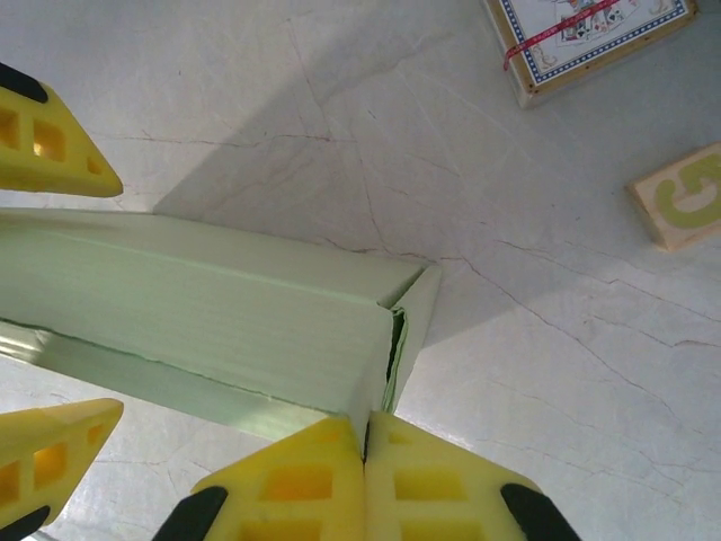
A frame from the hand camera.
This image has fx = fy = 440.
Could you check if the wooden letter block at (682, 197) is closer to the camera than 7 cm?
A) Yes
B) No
B
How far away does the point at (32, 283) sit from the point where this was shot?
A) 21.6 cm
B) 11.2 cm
B
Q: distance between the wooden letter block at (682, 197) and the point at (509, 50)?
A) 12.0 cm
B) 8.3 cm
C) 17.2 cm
B
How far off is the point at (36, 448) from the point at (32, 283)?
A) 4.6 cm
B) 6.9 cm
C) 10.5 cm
A
